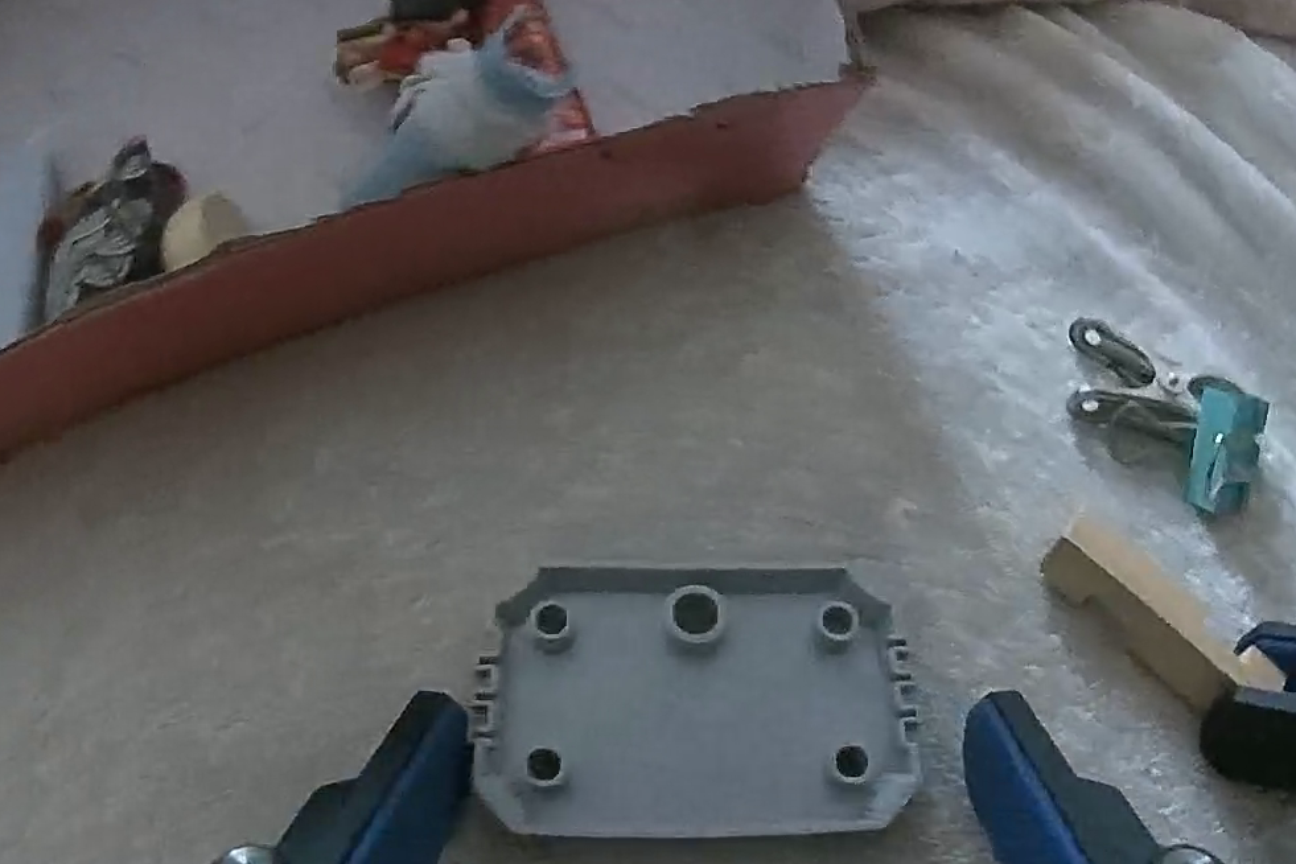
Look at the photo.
the grey plastic plate at (641, 700) len (inches) = 2.6
distance from camera to the grey plastic plate at (641, 700) (inches) = 4.6
